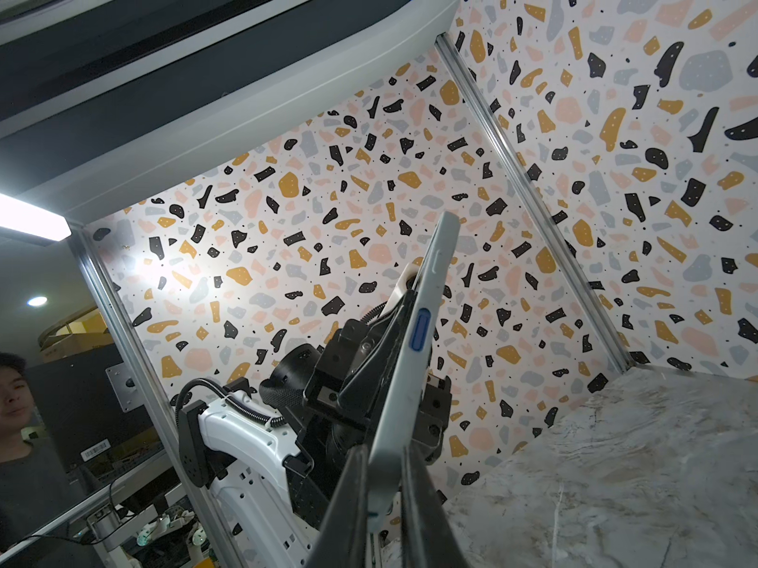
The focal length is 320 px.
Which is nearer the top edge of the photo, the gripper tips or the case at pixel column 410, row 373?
The case at pixel column 410, row 373.
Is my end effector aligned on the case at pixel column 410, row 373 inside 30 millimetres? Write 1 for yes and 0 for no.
1
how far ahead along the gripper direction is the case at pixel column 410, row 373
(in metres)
0.024 metres.
